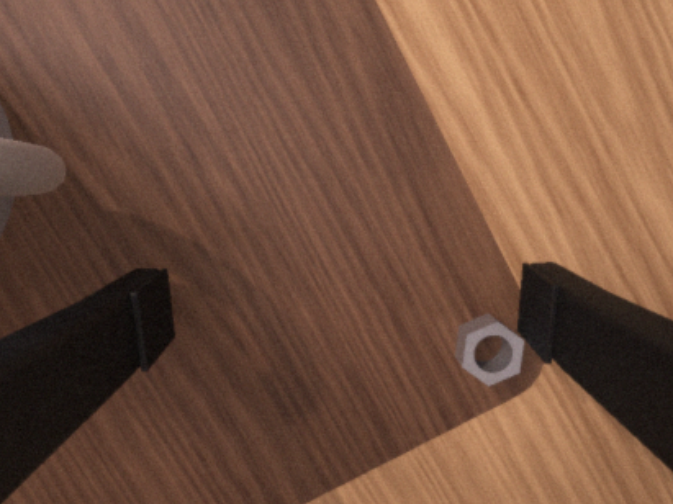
> Say the depth of the surface at 135,220.
0.126 m
> Camera-to-surface at 438,0 range?
0.116 m
> Distance of the nut near 496,364 from the lens?
0.125 m
> At what distance from the camera does the surface at 434,287 appear?
0.127 m
